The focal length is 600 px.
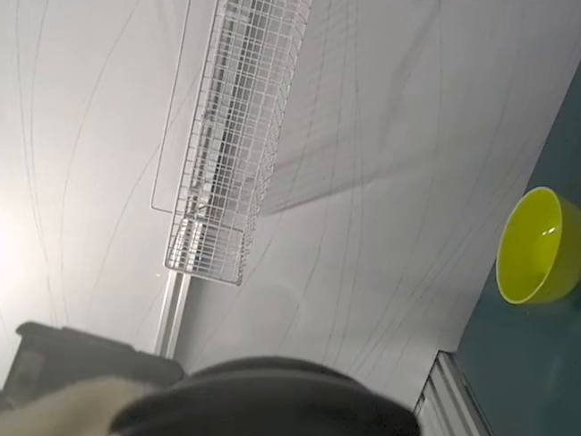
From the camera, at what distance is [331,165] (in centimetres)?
76.5

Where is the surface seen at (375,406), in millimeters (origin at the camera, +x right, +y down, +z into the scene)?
(11, 24, 79)

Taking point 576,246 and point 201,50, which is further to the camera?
point 201,50

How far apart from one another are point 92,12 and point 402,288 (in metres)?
0.503

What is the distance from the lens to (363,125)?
0.754 metres

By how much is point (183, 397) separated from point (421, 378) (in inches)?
32.97

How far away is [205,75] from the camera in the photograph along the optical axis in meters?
0.720

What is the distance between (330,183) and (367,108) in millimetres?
95

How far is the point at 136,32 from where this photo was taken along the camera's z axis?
27.70 inches

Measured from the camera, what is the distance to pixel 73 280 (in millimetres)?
782

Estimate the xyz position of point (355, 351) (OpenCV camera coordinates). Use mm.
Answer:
(90, 179, 848)

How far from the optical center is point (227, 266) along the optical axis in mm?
792

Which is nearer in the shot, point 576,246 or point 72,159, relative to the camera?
point 576,246

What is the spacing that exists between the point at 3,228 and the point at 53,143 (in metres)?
0.129

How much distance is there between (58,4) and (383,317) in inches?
21.55

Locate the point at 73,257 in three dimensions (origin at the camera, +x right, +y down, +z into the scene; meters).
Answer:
(-0.287, 0.050, 0.774)

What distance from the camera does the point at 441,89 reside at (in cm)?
74.8

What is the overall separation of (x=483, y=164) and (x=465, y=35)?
0.145 meters

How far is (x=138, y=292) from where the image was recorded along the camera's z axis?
0.794 m

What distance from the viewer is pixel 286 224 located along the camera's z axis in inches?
30.86
